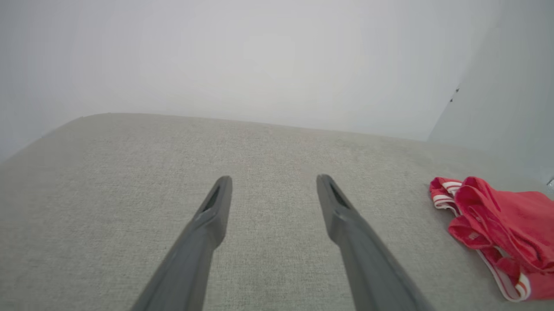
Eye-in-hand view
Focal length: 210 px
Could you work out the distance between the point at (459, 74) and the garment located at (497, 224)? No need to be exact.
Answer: 64 centimeters
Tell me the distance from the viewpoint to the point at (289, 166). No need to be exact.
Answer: 32 centimeters
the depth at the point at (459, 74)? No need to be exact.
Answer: 66 centimeters
